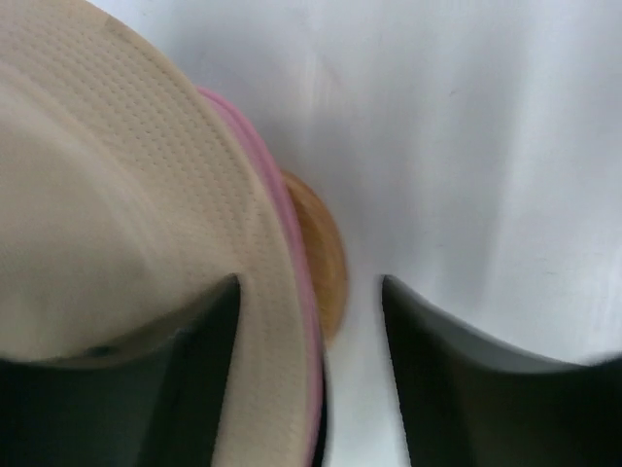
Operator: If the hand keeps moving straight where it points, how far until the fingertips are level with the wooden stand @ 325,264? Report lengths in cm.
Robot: Approx. 4.7 centimetres
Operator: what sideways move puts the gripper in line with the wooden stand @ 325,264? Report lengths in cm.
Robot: Right: 0.9 centimetres
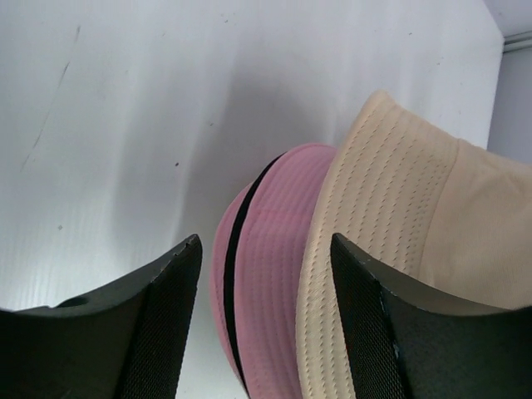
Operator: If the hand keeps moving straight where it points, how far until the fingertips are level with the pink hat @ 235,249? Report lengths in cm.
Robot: Approx. 2.7 centimetres
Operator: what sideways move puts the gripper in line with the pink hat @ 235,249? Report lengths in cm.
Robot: Left: 1.9 centimetres
